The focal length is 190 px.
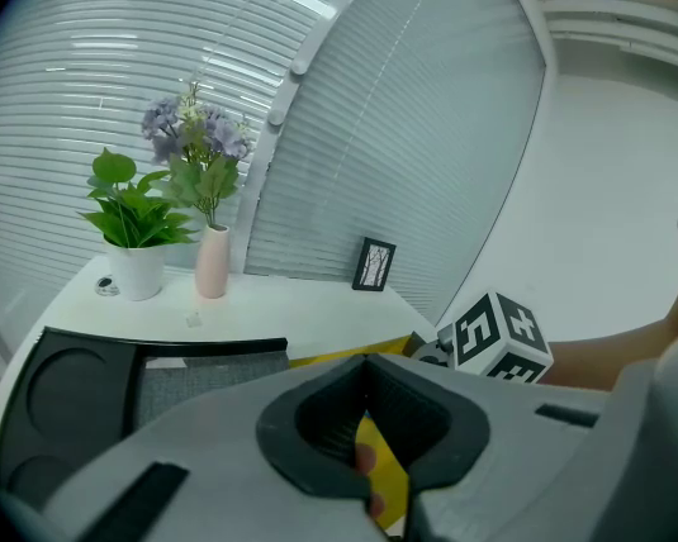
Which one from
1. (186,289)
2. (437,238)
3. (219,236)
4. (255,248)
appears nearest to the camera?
(219,236)

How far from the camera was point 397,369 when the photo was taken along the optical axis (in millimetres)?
83

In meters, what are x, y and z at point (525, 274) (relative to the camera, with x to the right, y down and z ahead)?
(0.934, 0.027, 0.708)

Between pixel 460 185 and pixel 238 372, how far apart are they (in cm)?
82.5

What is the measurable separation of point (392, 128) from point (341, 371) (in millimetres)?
546

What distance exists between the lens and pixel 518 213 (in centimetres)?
72.6

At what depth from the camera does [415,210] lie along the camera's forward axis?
0.574 meters

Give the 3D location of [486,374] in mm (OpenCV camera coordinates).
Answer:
(108, 80, 110)

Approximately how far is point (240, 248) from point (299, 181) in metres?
0.197

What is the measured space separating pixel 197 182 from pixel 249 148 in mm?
115

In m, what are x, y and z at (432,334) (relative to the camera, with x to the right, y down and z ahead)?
(0.248, 0.176, 0.465)

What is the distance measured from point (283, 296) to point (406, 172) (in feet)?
1.544

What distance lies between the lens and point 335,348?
1.061ft

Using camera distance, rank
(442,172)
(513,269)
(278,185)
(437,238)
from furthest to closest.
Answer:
(513,269) > (437,238) > (442,172) > (278,185)

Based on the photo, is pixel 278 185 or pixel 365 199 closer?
pixel 278 185

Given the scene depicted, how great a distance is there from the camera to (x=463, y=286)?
0.980 m

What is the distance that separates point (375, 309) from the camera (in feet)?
1.620

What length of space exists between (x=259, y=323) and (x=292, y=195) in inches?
10.91

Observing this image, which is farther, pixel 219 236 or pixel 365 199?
pixel 365 199

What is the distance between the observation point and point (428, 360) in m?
0.218

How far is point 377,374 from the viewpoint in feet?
0.295

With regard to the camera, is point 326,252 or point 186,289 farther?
point 326,252

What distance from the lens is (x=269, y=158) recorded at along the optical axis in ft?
1.089
